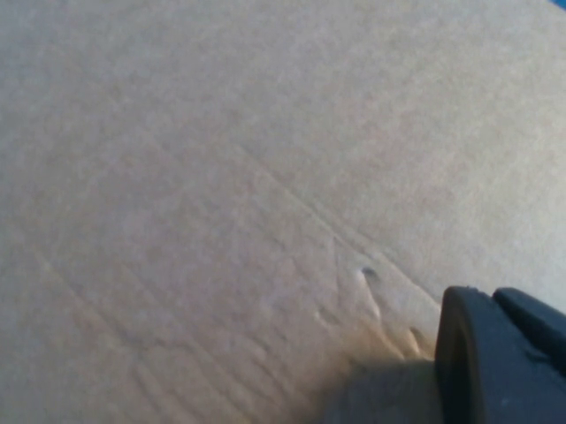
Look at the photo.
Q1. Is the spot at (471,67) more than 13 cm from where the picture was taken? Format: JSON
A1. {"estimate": true}

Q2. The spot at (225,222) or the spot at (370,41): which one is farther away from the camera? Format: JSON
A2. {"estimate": "spot at (370,41)"}

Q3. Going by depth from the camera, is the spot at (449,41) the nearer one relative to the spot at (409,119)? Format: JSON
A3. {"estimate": false}

